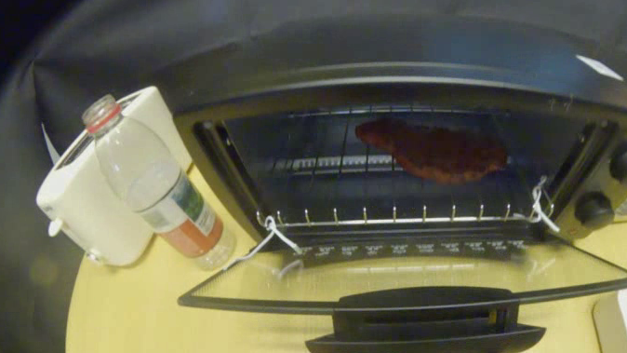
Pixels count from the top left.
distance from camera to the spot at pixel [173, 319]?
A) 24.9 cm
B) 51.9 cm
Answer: A
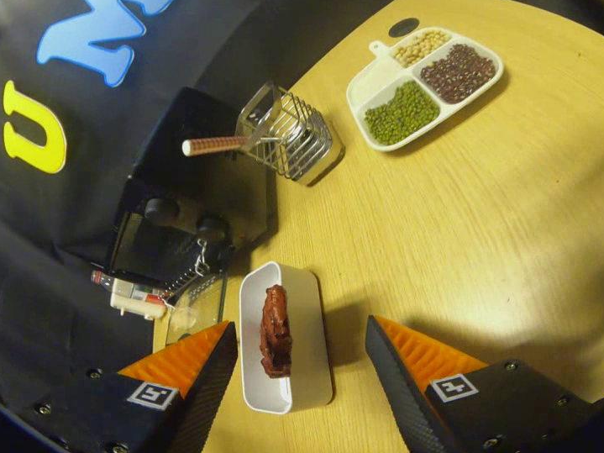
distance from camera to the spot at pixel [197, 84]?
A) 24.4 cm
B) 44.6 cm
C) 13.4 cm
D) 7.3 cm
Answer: B
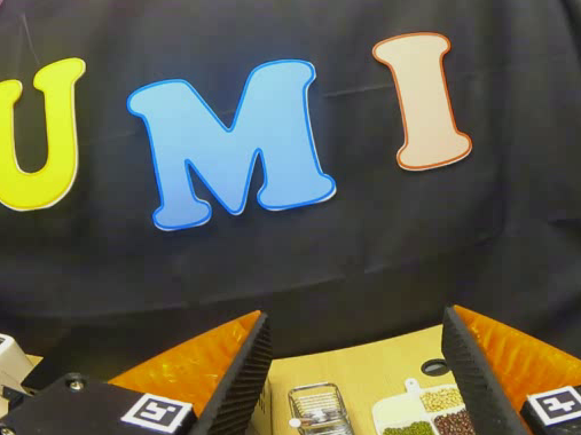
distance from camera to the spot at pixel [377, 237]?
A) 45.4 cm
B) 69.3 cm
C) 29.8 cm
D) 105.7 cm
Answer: B
